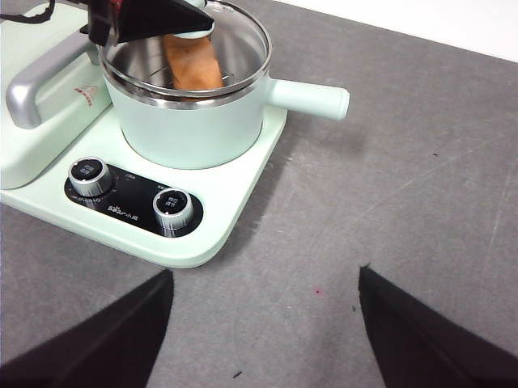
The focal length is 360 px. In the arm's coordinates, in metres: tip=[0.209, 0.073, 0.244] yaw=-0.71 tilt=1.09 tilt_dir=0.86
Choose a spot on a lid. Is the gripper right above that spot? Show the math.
Lid: pixel (154, 68)
Where the gripper would land: below the image
Gap right in the image ≈ -0.118 m
Gap up in the image ≈ 0.294 m
Image right, in the arm's axes = (cos(yaw), sin(yaw)) = (cos(-0.71), sin(-0.71)) = (0.758, -0.652)
Image up, in the arm's axes = (-sin(yaw), cos(yaw)) = (0.652, 0.758)
Move = gap right * image right + gap up * image up = -0.118 * (0.758, -0.652) + 0.294 * (0.652, 0.758) = (0.102, 0.300) m
New position = tip + move = (0.209, 0.073) + (0.102, 0.300) = (0.311, 0.373) m
Length of the move = sqrt(0.102^2 + 0.300^2) = 0.317 m
Lined up (within 0.02 m)? 0.317 >= 0.02, so no
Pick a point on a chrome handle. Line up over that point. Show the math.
Chrome handle: pixel (24, 86)
Where the gripper would land: below the image
Gap right in the image ≈ -0.211 m
Gap up in the image ≈ 0.218 m
Image right, in the arm's axes = (cos(yaw), sin(yaw)) = (cos(-0.71), sin(-0.71)) = (0.758, -0.652)
Image up, in the arm's axes = (-sin(yaw), cos(yaw)) = (0.652, 0.758)
Move = gap right * image right + gap up * image up = -0.211 * (0.758, -0.652) + 0.218 * (0.652, 0.758) = (-0.018, 0.303) m
New position = tip + move = (0.209, 0.073) + (-0.018, 0.303) = (0.191, 0.376) m
Length of the move = sqrt((-0.018)^2 + 0.303^2) = 0.304 m
Lined up to begin with (within 0.02 m)? 0.304 >= 0.02, so no
